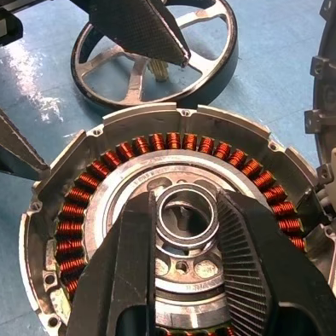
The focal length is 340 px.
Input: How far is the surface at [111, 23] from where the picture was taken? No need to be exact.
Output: 14 cm
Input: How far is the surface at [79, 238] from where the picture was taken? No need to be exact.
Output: 11 cm
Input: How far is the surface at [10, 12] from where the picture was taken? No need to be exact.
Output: 14 cm
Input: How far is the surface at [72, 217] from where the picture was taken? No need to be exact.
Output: 11 cm
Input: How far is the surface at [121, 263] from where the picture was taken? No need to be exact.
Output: 7 cm
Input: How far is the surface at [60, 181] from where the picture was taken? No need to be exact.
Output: 11 cm
